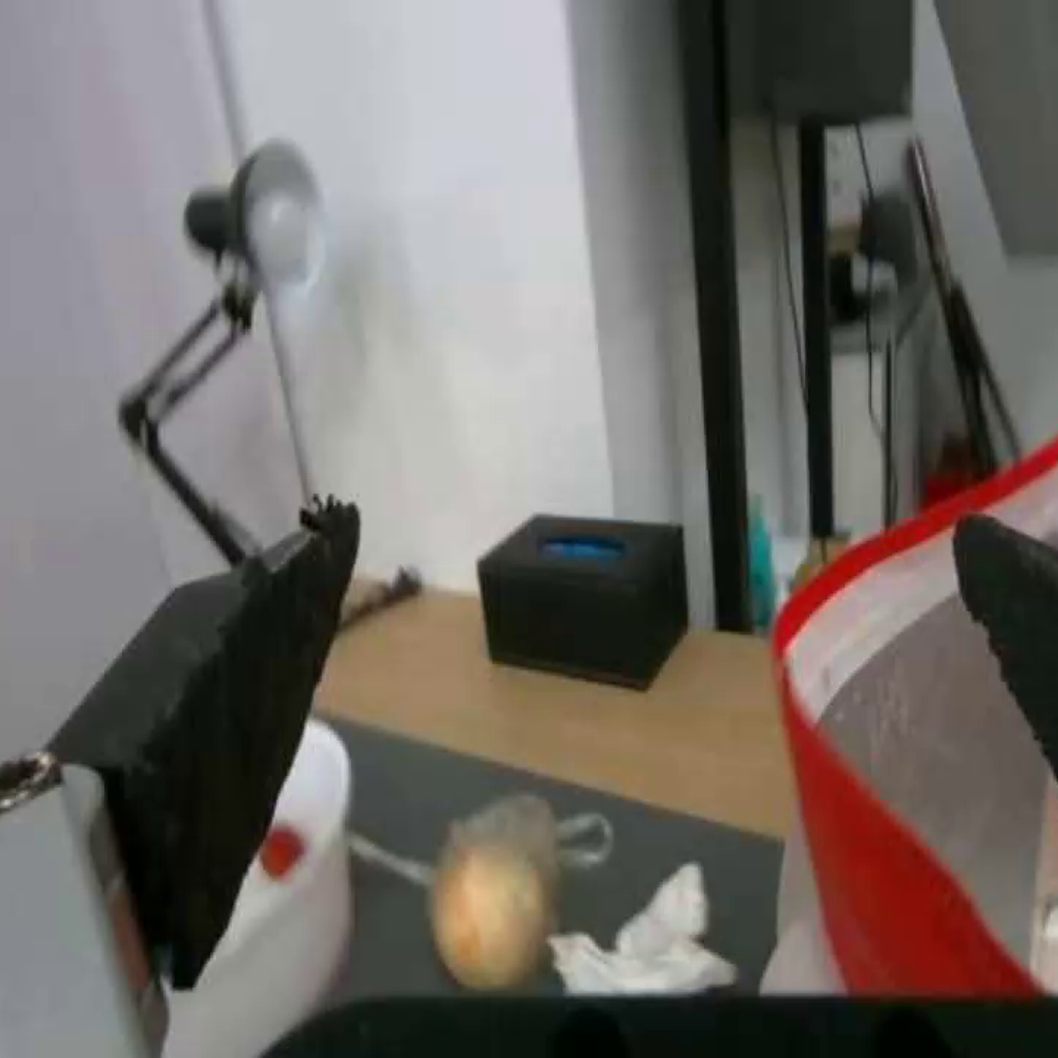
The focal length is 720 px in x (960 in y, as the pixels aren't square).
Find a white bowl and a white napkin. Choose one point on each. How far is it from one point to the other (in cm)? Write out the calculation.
White bowl: at (276, 960), depth ≈ 43.1 cm
White napkin: at (659, 960), depth ≈ 43.0 cm
Gap across the image ≈ 23.2 cm
Depth gap = 43.1 - 43.0 = 0.1 cm
Distance = √(gap across the image² + depth gap²) = √(23.2² + 0.1²) = 23.2 cm
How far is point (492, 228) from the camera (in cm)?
82.7
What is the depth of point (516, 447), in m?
0.892
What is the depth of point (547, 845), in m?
0.508
